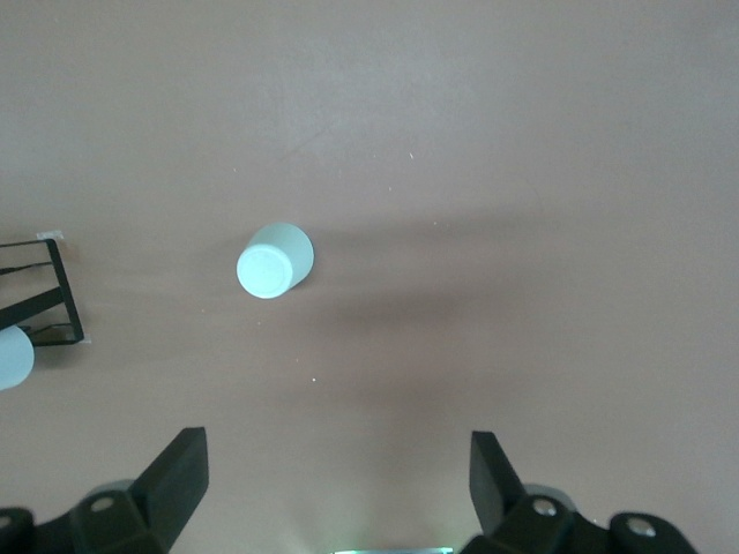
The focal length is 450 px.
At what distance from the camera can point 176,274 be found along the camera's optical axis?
0.54 meters

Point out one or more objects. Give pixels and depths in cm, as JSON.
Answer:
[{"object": "rack", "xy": [46, 302], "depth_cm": 50.9}]

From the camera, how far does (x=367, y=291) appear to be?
1.764 feet

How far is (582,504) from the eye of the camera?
618mm

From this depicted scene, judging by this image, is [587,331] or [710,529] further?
[710,529]

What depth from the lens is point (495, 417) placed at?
58.1 cm

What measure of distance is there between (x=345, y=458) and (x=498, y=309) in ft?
0.94

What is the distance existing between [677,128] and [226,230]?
51.3 cm

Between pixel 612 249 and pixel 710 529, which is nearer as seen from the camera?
pixel 612 249

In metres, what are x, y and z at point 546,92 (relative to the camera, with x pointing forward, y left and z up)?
(0.473, -0.186, 0.198)

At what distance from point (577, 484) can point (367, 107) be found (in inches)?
22.14

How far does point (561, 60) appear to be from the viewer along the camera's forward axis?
0.46 metres

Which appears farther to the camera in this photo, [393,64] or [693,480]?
[693,480]

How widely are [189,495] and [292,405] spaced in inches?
18.08

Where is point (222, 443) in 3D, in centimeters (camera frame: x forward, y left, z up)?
(60.0, 20.3, -22.3)

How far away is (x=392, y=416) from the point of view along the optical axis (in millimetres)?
584

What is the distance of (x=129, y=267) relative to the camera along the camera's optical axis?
535 millimetres

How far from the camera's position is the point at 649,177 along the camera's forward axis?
0.49 metres
